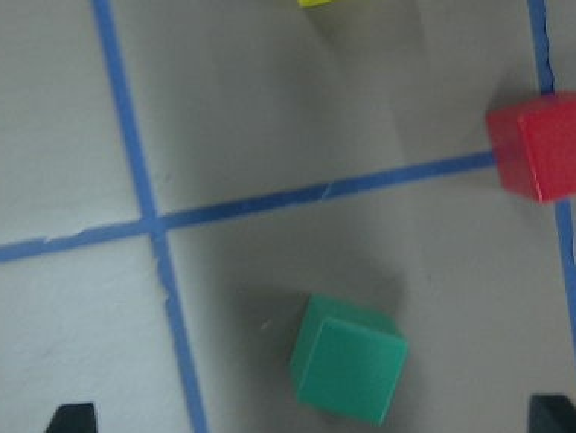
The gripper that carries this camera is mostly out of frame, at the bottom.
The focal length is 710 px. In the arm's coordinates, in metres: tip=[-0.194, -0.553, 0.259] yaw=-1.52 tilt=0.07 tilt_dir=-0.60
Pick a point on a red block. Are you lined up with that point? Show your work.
Red block: at (555, 142)
Going straight down, the gripper lands at: (258, 235)
Error right in the image ≈ 0.153 m
Error up in the image ≈ 0.052 m
Image right, in the arm's axes = (cos(yaw), sin(yaw)) = (cos(-1.52), sin(-1.52)) = (0.051, -0.999)
Image up, in the arm's axes = (-sin(yaw), cos(yaw)) = (0.999, 0.051)
Move = error right * image right + error up * image up = 0.153 * (0.051, -0.999) + 0.052 * (0.999, 0.051) = (0.060, -0.150) m
New position = tip + move = (-0.194, -0.553) + (0.060, -0.150) = (-0.134, -0.703) m
Length of the move = sqrt(0.060^2 + (-0.150)^2) = 0.162 m
Lined up (within 0.02 m)? 0.162 >= 0.02, so no
